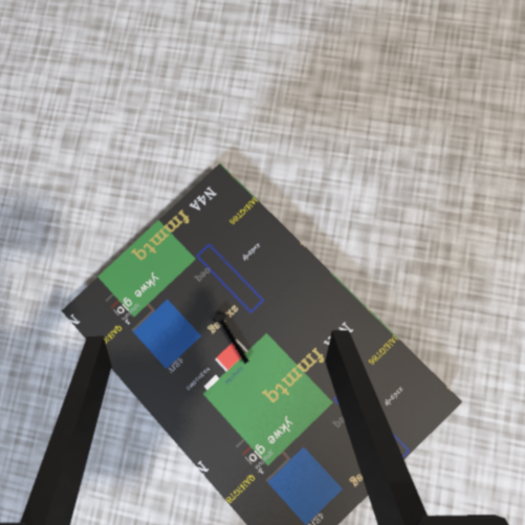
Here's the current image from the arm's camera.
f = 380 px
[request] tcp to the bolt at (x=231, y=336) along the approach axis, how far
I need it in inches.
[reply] 3 in more.
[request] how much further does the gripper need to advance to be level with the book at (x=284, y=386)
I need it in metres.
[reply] It's 0.05 m.
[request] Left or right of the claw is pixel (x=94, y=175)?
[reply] I'd say left.
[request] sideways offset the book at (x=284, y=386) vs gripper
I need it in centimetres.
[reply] Maybe 4 cm to the right.
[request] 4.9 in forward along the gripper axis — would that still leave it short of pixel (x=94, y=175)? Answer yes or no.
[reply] yes
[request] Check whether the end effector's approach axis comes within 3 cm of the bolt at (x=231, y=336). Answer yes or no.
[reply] no
